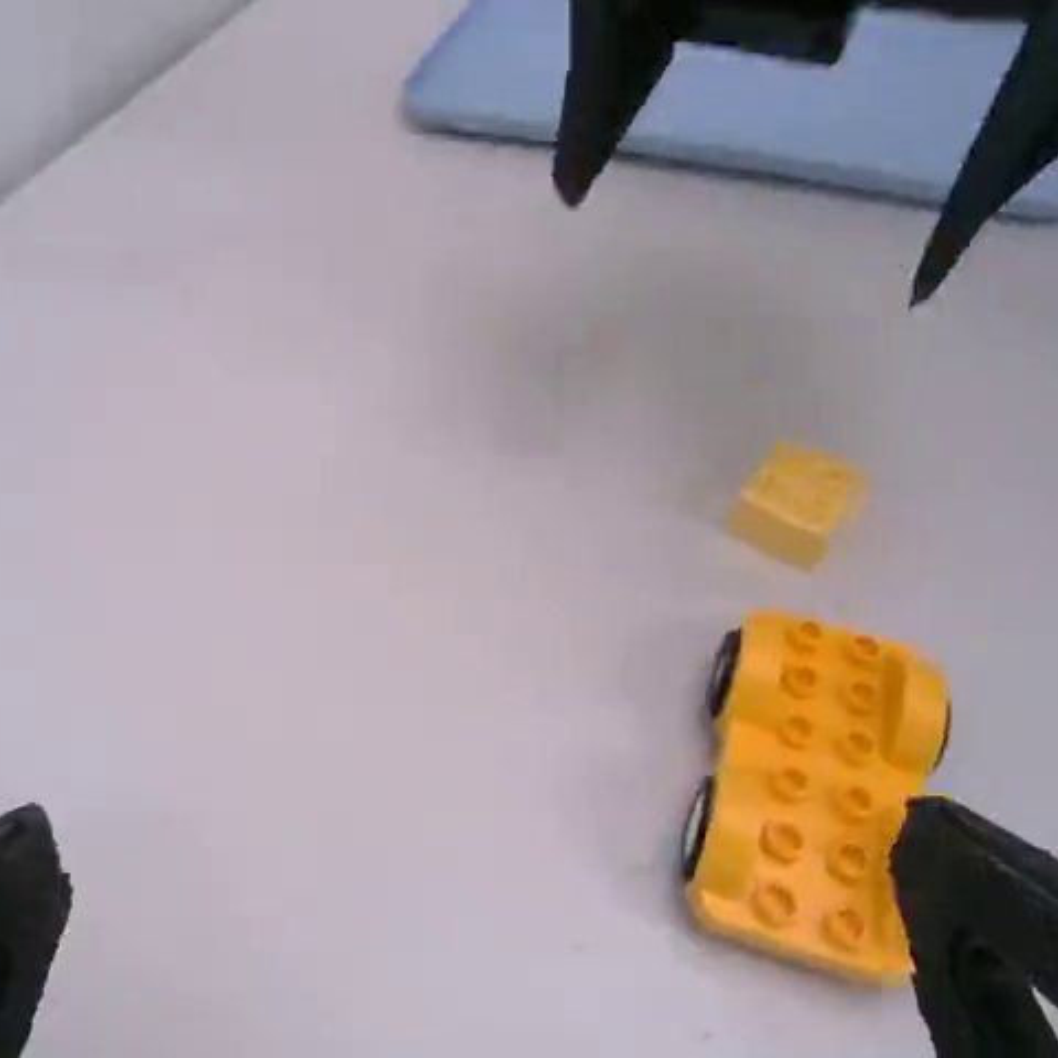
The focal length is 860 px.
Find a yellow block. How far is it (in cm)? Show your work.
Pixel: (796, 503)
Opposite edges: (753, 473), (839, 531)
Span in the image = sqrt((839 - 753)^2 + (531 - 473)^2) = 104 px
Real span ≈ 3.4 cm
Distance = focal length * real span / span in the image = 860 * 3.4 / 104 = 28.1 cm
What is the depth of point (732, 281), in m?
0.401
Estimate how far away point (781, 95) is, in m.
0.505
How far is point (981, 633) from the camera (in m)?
0.278
